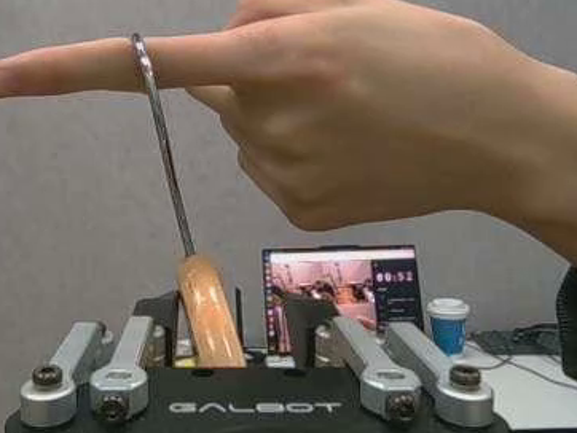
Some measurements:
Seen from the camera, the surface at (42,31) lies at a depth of 1.41 m.
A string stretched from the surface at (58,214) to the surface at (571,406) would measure 1.13 m.
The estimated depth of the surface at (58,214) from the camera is 1.45 m.
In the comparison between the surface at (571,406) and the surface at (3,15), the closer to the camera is the surface at (571,406).
